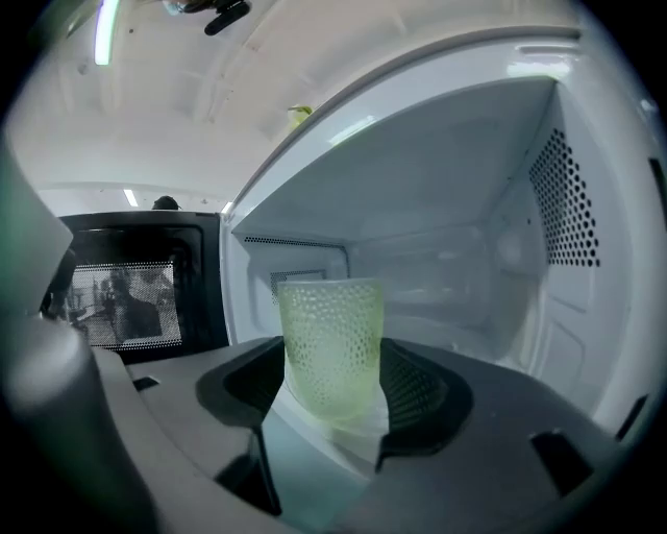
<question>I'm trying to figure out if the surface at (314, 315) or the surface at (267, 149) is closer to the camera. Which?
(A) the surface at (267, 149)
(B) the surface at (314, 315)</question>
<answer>B</answer>
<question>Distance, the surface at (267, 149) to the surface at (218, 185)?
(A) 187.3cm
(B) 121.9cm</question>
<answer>B</answer>
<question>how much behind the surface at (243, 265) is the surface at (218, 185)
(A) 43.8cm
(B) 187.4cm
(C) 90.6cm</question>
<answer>B</answer>
